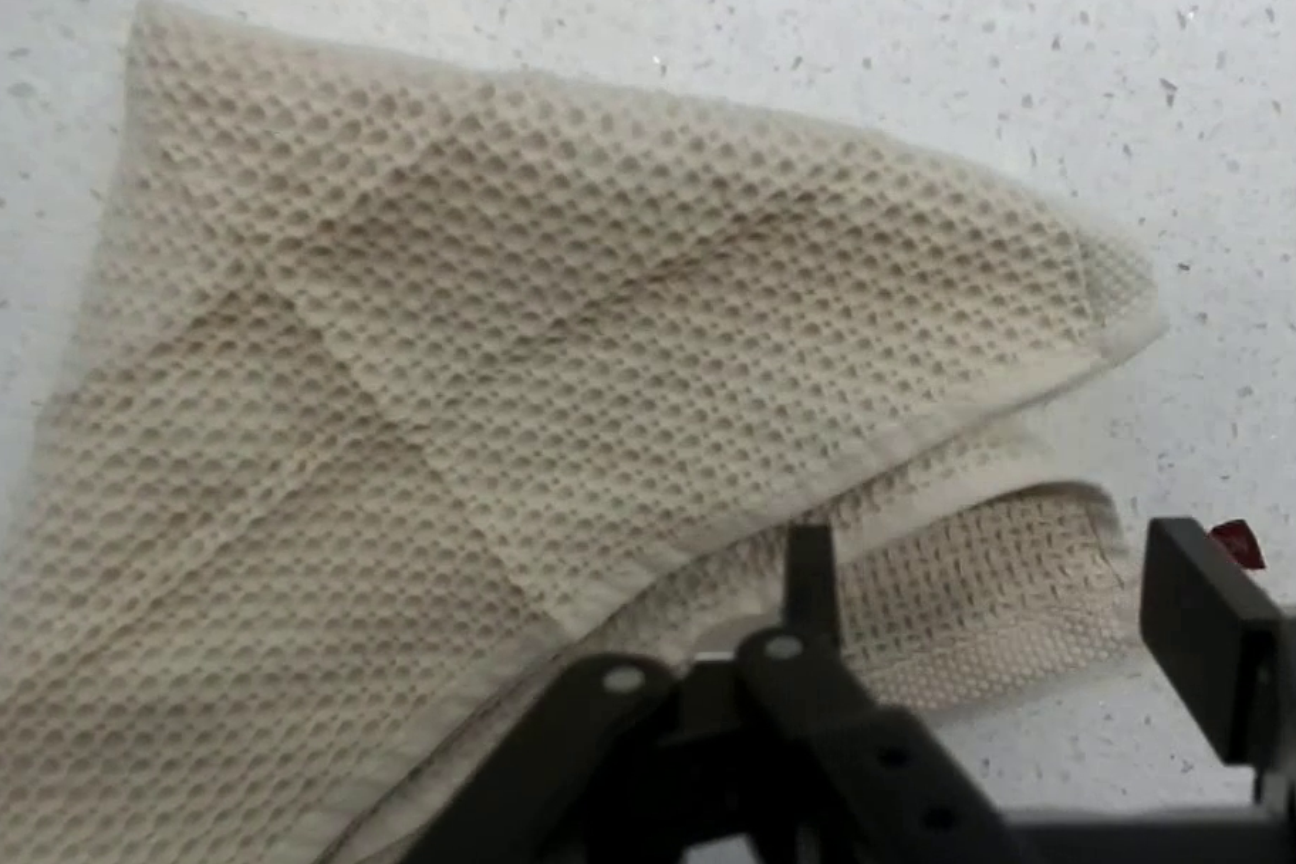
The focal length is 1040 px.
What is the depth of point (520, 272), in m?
0.201
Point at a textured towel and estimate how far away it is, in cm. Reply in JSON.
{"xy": [526, 328], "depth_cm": 20.6}
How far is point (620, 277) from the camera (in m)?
0.203
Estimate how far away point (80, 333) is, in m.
0.207
